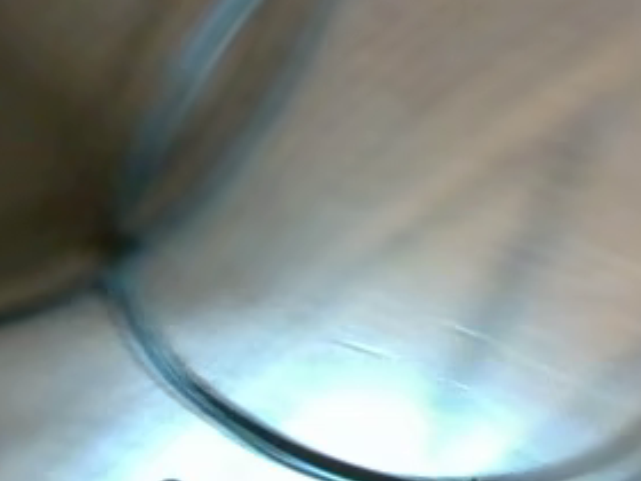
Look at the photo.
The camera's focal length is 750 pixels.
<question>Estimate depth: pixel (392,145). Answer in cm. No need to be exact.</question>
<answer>18 centimeters from the camera.</answer>
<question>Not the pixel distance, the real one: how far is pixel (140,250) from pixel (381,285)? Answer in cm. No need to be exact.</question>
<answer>Just about 6 centimeters.</answer>
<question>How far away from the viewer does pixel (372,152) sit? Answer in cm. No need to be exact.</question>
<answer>Maybe 17 centimeters.</answer>
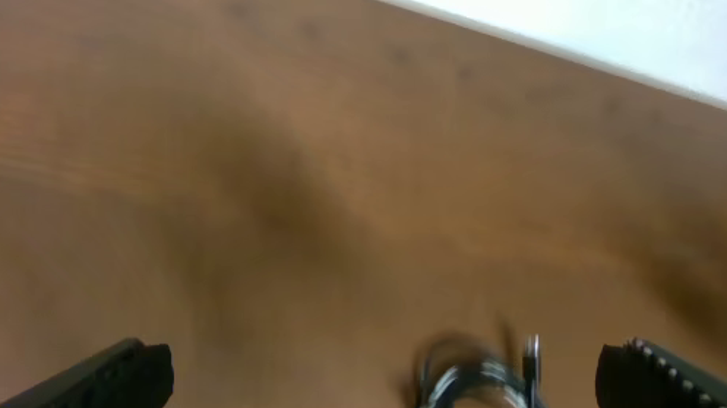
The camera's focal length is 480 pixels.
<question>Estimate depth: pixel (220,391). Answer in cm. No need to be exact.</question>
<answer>36 centimeters from the camera.</answer>
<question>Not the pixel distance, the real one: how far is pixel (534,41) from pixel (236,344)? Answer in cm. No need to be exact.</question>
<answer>Just about 58 centimeters.</answer>
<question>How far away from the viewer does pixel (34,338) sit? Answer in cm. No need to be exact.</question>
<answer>Maybe 34 centimeters.</answer>
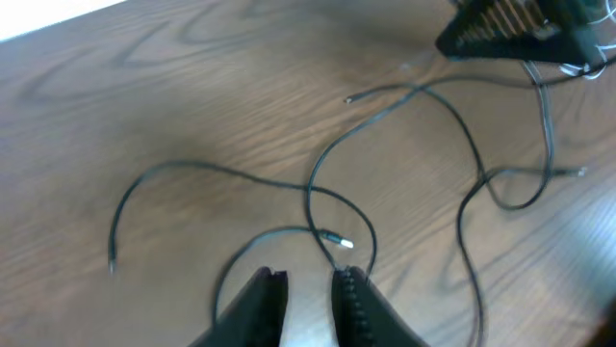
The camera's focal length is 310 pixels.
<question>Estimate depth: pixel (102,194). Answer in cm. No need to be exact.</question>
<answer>35 centimeters from the camera.</answer>
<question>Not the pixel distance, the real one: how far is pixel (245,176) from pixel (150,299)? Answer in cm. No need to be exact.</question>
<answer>Just about 16 centimeters.</answer>
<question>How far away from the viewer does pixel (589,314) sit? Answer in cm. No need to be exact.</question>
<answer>Maybe 38 centimeters.</answer>
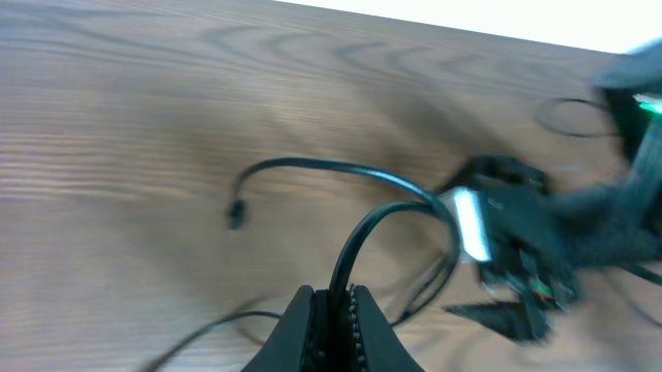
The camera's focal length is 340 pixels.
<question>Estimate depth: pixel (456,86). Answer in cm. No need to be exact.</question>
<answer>59 centimeters from the camera.</answer>
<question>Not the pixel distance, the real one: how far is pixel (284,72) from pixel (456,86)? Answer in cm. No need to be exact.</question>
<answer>Just about 30 centimeters.</answer>
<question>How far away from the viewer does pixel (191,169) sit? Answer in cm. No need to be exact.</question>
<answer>Maybe 40 centimeters.</answer>
